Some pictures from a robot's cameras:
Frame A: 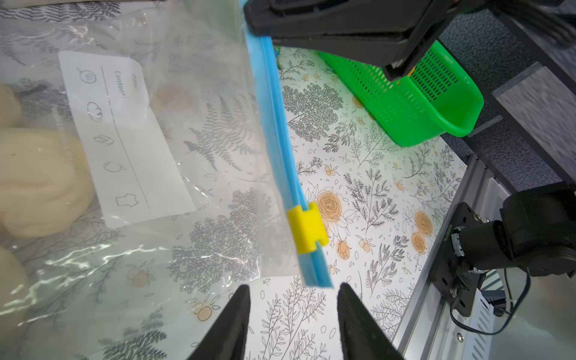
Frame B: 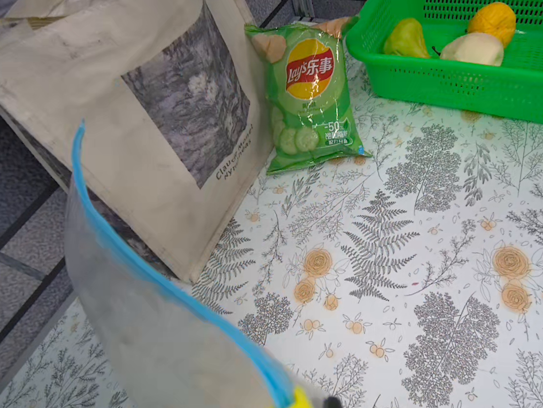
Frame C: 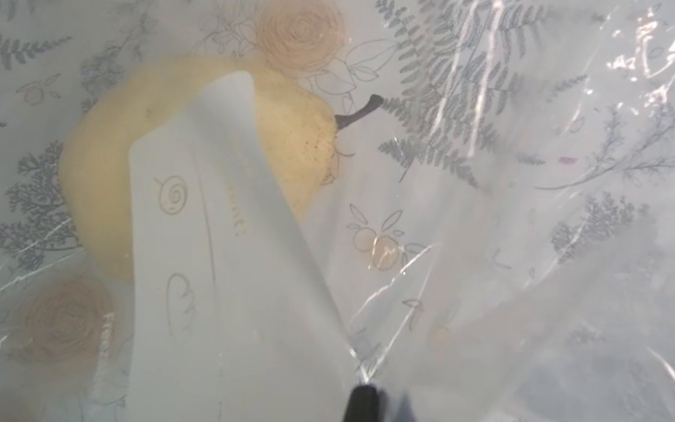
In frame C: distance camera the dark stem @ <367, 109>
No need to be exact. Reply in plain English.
220 mm.
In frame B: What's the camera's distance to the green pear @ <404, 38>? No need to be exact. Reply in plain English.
About 531 mm.
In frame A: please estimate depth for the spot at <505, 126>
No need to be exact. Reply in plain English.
467 mm from the camera.
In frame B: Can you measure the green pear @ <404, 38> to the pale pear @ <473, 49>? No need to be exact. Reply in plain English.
The distance is about 113 mm.
